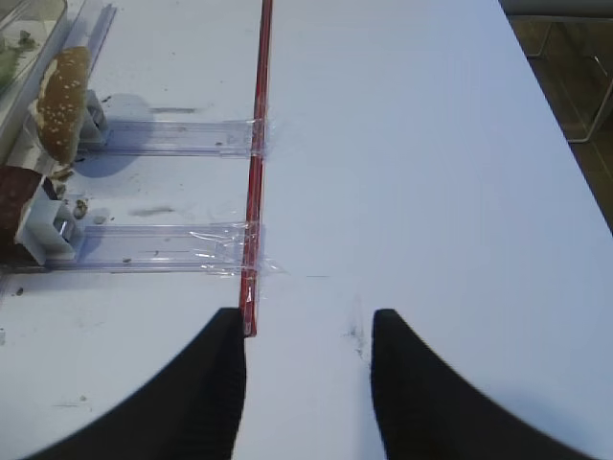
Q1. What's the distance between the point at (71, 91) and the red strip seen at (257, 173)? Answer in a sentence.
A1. The segment joining the point at (71, 91) and the red strip seen at (257, 173) has a length of 14.1 centimetres.

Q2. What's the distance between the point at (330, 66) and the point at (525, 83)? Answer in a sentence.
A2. The segment joining the point at (330, 66) and the point at (525, 83) has a length of 18.8 centimetres.

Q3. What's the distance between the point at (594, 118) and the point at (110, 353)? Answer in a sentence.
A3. The segment joining the point at (594, 118) and the point at (110, 353) has a length of 145.9 centimetres.

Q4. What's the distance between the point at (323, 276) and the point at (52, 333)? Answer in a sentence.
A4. The segment joining the point at (323, 276) and the point at (52, 333) has a length of 17.5 centimetres.

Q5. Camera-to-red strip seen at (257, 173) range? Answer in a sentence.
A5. From the viewpoint of this photo, the red strip seen at (257, 173) is 37.7 centimetres away.

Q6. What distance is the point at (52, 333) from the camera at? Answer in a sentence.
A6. The distance from the camera to the point at (52, 333) is 29.4 centimetres.

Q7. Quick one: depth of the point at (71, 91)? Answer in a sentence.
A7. The camera sees the point at (71, 91) at a depth of 31.2 centimetres.

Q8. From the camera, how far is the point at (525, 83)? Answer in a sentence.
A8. From where the picture was taken, the point at (525, 83) is about 45.5 centimetres away.

